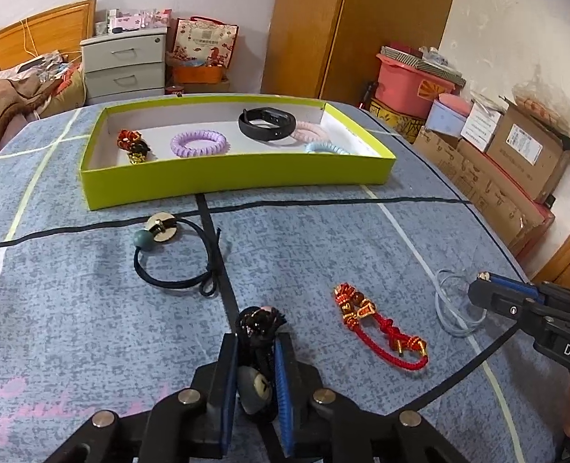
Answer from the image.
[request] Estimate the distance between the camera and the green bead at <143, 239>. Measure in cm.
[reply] 15.1cm
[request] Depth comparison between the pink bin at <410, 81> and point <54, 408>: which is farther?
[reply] The pink bin at <410, 81>
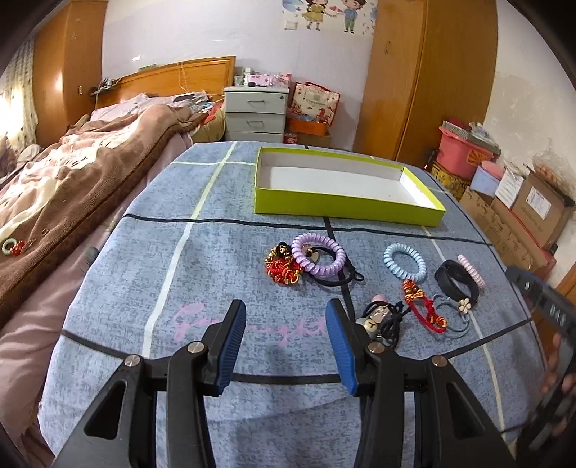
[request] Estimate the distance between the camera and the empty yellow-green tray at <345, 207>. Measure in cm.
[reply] 25.4cm
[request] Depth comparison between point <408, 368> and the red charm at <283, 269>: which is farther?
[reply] The red charm at <283, 269>
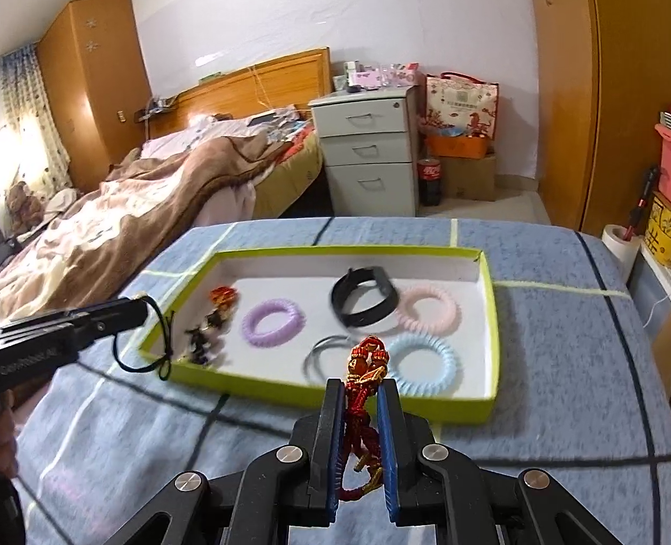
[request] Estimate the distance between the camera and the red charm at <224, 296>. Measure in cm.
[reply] 31.5cm
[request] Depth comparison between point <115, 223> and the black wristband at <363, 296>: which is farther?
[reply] Point <115, 223>
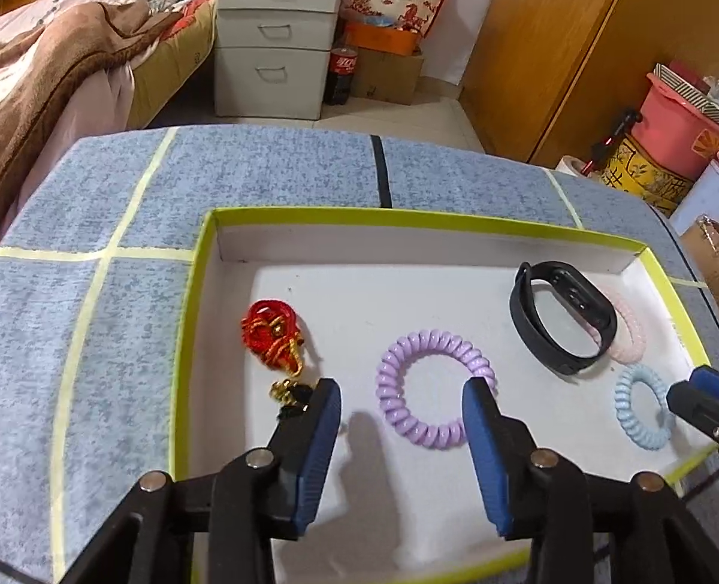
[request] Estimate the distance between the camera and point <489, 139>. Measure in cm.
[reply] 122.1cm
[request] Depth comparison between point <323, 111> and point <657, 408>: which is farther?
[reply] Point <323, 111>
